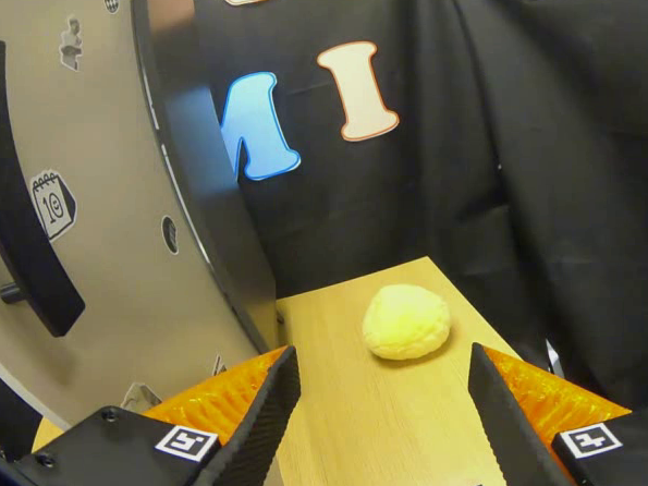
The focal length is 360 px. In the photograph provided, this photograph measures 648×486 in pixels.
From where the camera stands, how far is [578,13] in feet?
1.261

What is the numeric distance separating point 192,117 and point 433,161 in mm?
653

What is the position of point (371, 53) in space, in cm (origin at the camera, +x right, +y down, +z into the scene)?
(10.8, -55.4, 76.9)

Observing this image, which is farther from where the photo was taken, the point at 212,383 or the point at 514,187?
the point at 514,187

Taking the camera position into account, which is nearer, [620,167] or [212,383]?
[212,383]

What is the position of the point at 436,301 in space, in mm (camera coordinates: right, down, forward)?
(194, 120, 581)

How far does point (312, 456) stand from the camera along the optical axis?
45.5cm

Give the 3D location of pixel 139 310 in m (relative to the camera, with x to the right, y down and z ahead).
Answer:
(-0.144, 0.061, 0.238)

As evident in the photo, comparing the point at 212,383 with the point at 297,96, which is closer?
the point at 212,383

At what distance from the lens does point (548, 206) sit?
2.137ft

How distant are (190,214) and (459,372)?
50.4 cm

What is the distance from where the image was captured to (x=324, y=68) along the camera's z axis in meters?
0.745

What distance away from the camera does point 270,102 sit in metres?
0.732

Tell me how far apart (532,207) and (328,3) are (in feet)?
2.564

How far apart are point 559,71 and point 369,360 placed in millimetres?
763

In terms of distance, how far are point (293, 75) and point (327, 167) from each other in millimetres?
268

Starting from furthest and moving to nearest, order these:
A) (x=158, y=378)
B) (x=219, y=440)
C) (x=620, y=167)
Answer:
(x=620, y=167) → (x=158, y=378) → (x=219, y=440)

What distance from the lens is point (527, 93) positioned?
0.589 meters

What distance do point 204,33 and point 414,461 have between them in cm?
102.6

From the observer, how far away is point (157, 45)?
309 mm

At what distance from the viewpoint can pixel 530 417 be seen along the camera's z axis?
8.1 cm

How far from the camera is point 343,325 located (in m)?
0.730

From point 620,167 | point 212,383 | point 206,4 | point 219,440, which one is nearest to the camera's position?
point 219,440
